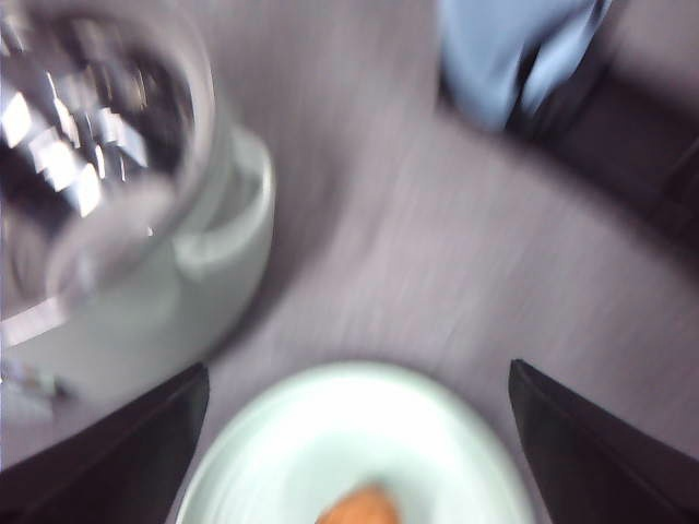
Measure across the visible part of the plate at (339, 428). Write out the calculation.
Actual size ≈ 17.7 cm
Edge pixels: (214, 443), (499, 443)
Apparent size = 499 − 214 = 285 px
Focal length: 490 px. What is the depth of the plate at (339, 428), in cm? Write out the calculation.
Depth = focal length × actual size ÷ apparent size = 490 × 17.7 ÷ 285 = 30.4 cm
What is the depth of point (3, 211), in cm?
37.2
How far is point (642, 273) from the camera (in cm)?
35.0
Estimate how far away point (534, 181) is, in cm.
39.5
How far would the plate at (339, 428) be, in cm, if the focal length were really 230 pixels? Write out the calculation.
Depth = focal length × actual size ÷ apparent size = 230 × 17.7 ÷ 285 = 14.3 cm
